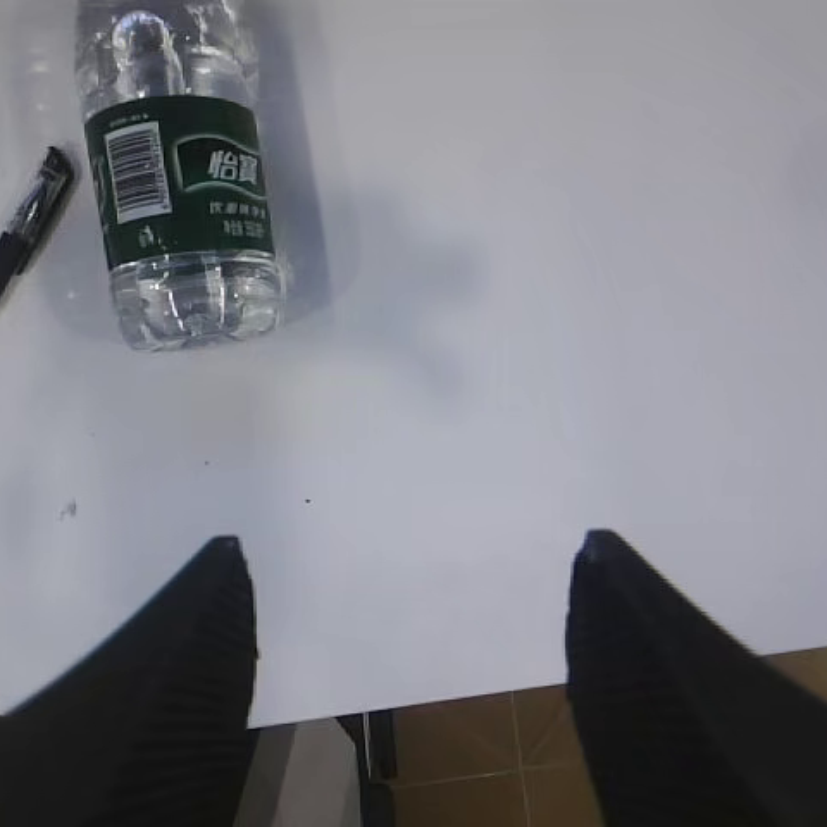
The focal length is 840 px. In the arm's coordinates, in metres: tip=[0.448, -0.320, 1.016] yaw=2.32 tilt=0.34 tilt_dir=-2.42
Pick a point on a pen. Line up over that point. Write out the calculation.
Pen: pixel (38, 207)
Where the gripper would land: (391, 396)
Offset right in the image ~ -0.139 m
Offset up in the image ~ 0.078 m
Image right, in the arm's axes = (cos(yaw), sin(yaw)) = (cos(2.32), sin(2.32)) = (-0.681, 0.732)
Image up, in the arm's axes = (-sin(yaw), cos(yaw)) = (-0.732, -0.681)
Move = offset right * image right + offset up * image up = -0.139 * (-0.681, 0.732) + 0.078 * (-0.732, -0.681) = (0.038, -0.155) m
New position = tip + move = (0.448, -0.320) + (0.038, -0.155) = (0.486, -0.475) m
Distance to move = sqrt(0.038**2 + (-0.155)**2) = 0.160 m
Lined up before the move (within 0.02 m)? 0.160 >= 0.02, so no
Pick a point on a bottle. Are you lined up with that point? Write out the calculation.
Bottle: pixel (164, 68)
Where the gripper would land: (391, 396)
Offset right in the image ~ -0.076 m
Offset up in the image ~ 0.119 m
Image right, in the arm's axes = (cos(yaw), sin(yaw)) = (cos(2.32), sin(2.32)) = (-0.681, 0.732)
Image up, in the arm's axes = (-sin(yaw), cos(yaw)) = (-0.732, -0.681)
Move = offset right * image right + offset up * image up = -0.076 * (-0.681, 0.732) + 0.119 * (-0.732, -0.681) = (-0.035, -0.137) m
New position = tip + move = (0.448, -0.320) + (-0.035, -0.137) = (0.413, -0.457) m
Distance to move = sqrt((-0.035)**2 + (-0.137)**2) = 0.141 m
Lined up (within 0.02 m)? 0.141 >= 0.02, so no
